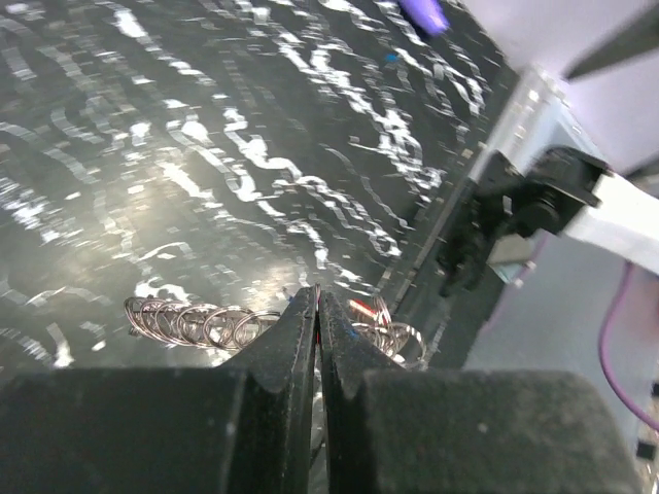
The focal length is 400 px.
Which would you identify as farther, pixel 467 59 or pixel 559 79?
pixel 559 79

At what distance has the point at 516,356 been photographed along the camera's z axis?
541 millimetres

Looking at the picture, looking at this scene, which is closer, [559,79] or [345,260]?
[345,260]

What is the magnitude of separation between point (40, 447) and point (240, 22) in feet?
1.534

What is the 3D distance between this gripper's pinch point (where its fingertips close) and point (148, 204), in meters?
0.264

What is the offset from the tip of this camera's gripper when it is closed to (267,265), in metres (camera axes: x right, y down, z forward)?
(-0.052, -0.004, 0.250)

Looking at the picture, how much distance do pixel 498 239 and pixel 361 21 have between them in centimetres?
32.3

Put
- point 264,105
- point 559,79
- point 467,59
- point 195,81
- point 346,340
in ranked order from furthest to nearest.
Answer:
point 559,79 → point 467,59 → point 264,105 → point 195,81 → point 346,340

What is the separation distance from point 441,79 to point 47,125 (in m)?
0.457

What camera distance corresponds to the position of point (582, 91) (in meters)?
0.626

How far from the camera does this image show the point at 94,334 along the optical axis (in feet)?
1.072

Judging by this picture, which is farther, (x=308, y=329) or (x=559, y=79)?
(x=559, y=79)

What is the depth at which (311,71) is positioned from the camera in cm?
44.9

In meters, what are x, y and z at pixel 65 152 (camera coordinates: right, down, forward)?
(-0.214, -0.081, 0.333)

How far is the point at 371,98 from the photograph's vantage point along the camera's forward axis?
482mm

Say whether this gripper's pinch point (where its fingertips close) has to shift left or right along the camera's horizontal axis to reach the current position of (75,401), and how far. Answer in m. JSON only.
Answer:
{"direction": "left", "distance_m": 0.018}

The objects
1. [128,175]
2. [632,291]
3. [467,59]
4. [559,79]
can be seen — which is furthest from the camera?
[632,291]

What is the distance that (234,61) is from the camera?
0.409m

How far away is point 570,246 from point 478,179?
0.212 m

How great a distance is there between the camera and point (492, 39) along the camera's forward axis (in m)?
0.598

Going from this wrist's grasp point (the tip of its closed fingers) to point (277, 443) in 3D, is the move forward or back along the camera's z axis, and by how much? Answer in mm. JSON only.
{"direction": "back", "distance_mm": 98}

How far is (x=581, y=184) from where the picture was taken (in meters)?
0.404

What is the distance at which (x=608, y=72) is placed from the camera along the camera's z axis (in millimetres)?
585

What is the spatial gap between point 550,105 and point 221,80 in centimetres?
52.6

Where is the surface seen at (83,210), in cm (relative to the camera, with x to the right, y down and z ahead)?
(-19.9, -3.3, 33.4)

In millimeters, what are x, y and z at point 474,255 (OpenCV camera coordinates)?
(194, 7, 512)

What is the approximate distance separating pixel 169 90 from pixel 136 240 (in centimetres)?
14.6
